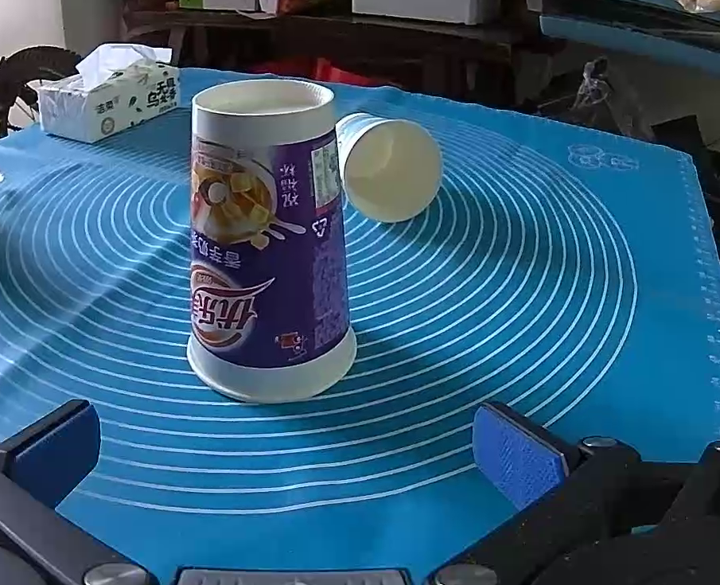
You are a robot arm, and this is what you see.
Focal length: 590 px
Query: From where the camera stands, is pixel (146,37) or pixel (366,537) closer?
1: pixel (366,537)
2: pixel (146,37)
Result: 1
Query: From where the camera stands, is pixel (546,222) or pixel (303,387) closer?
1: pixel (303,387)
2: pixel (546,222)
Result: 1
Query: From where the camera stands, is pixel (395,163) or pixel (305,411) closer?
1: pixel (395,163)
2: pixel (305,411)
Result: 2
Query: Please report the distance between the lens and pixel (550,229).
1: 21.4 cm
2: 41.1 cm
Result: 2
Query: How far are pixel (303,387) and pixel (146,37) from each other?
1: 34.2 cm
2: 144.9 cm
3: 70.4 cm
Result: 2
